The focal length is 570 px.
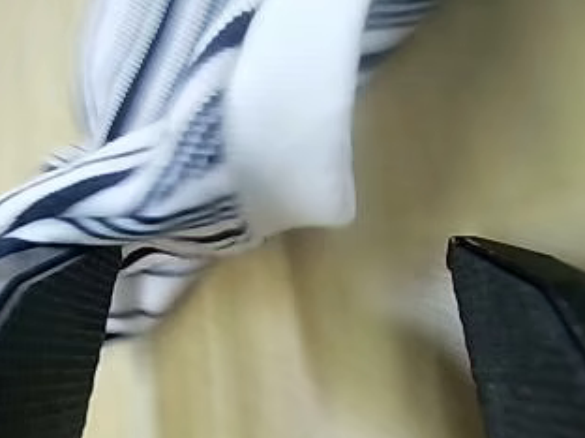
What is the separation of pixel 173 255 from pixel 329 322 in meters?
0.038

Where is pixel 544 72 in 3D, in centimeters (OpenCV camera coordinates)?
(4.3, -2.5, 9.7)

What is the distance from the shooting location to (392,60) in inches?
4.44

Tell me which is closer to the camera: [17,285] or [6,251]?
[17,285]

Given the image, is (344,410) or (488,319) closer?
(488,319)

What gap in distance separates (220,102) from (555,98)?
57 mm

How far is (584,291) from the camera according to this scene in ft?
0.221

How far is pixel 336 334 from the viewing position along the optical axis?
0.114 metres

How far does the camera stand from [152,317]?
140 mm

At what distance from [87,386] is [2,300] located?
0.025m

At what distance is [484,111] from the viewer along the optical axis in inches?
4.00

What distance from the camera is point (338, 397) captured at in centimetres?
11.1

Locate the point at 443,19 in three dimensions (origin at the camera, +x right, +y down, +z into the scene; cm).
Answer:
(2.8, -3.8, 10.7)

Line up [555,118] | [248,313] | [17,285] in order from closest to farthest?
1. [17,285]
2. [555,118]
3. [248,313]

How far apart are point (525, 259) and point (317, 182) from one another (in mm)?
30

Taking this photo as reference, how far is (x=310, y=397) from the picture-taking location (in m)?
0.115

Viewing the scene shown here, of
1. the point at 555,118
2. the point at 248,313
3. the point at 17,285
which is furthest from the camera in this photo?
the point at 248,313

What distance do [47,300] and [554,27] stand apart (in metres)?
0.091

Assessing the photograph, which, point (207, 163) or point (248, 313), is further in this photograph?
point (248, 313)

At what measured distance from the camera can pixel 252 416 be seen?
0.122m

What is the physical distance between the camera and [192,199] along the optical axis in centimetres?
8.9

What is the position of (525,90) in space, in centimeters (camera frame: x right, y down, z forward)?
(4.0, -2.2, 9.8)
